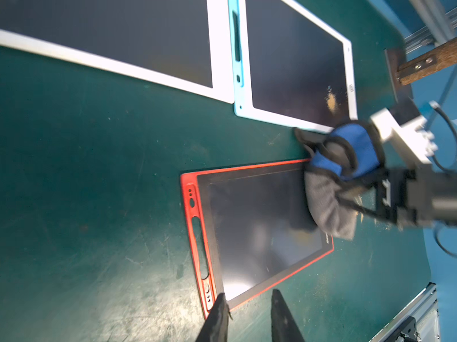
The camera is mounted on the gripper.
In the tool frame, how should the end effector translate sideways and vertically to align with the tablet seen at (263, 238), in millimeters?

17 millimeters right and 74 millimeters down.

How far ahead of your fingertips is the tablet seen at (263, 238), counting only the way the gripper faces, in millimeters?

About 117 millimeters.

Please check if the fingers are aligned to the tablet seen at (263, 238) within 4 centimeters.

No.

